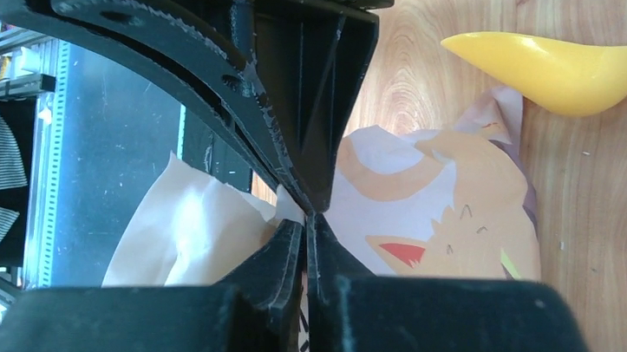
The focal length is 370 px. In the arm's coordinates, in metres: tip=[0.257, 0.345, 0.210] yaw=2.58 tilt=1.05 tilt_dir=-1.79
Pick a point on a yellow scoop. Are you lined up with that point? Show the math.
Yellow scoop: pixel (577, 79)
Where the gripper would land if lowered vertically: (289, 222)
Offset right in the image ≈ 0.112 m
Offset up in the image ≈ 0.081 m
Image right, in the arm's axes = (cos(yaw), sin(yaw)) = (cos(2.58), sin(2.58)) = (-0.846, 0.533)
Image up, in the arm's axes = (-sin(yaw), cos(yaw)) = (-0.533, -0.846)
Move = offset right × image right + offset up × image up = 0.112 × (-0.846, 0.533) + 0.081 × (-0.533, -0.846) = (-0.138, -0.009) m
Goal = tip + move = (0.257, 0.345) + (-0.138, -0.009) = (0.119, 0.336) m
Distance to move = √((-0.138)² + (-0.009)²) = 0.138 m
Lined up (within 0.02 m)? 0.138 ≥ 0.02, so no
